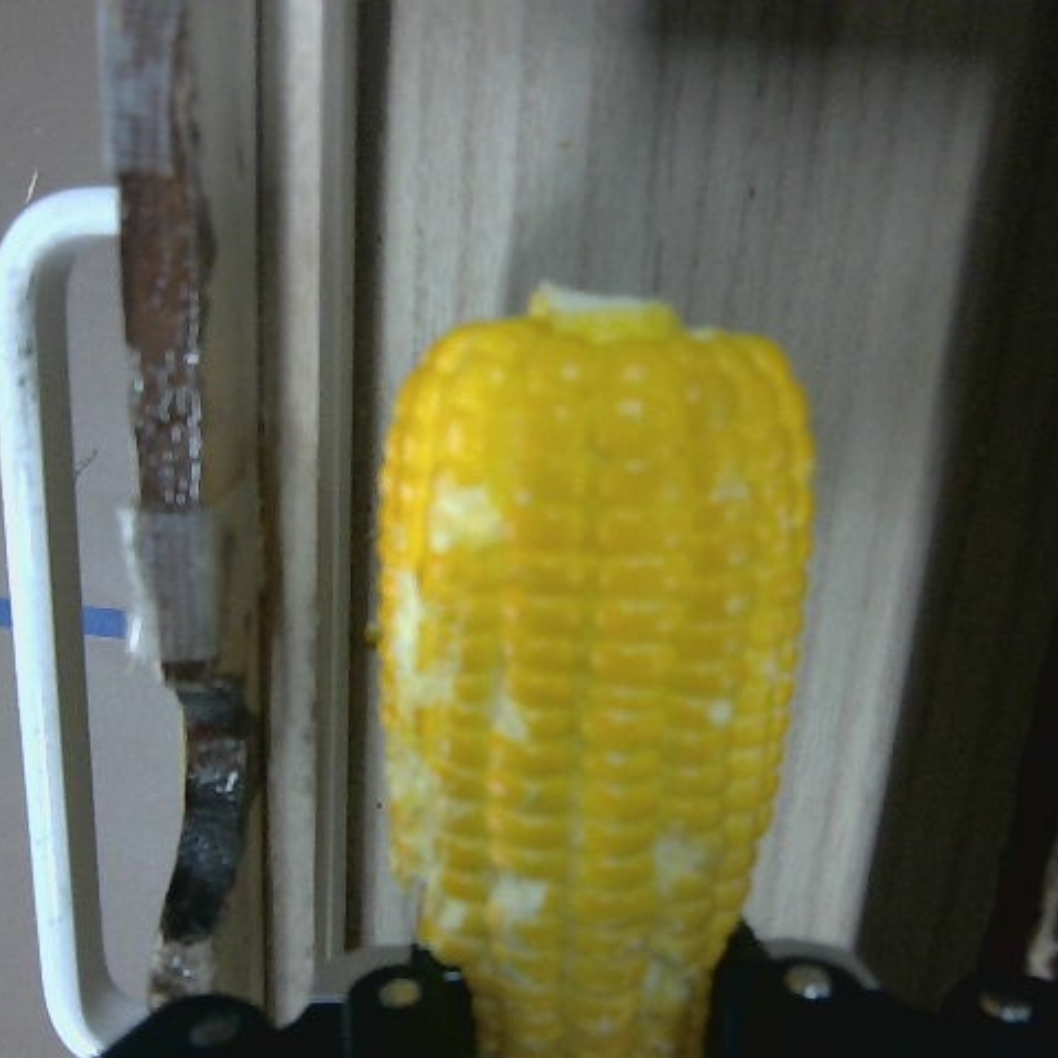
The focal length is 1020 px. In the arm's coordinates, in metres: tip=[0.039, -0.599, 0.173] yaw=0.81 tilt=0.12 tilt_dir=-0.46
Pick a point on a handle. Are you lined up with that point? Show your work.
Handle: pixel (89, 1012)
Spot straight below the gripper: (563, 899)
Offset right in the picture ~ -0.091 m
Offset up in the picture ~ -0.044 m
Picture right, in the arm's axes = (cos(yaw), sin(yaw)) = (cos(0.81), sin(0.81)) = (0.689, 0.724)
Picture up, in the arm's axes = (-sin(yaw), cos(yaw)) = (-0.724, 0.689)
Move = offset right * picture right + offset up * picture up = -0.091 * (0.689, 0.724) + (-0.044) * (-0.724, 0.689) = (-0.031, -0.096) m
New position = tip + move = (0.039, -0.599) + (-0.031, -0.096) = (0.008, -0.695) m
Length of the move = sqrt((-0.031)**2 + (-0.096)**2) = 0.101 m
Lined up (within 0.02 m)? 0.101 >= 0.02, so no
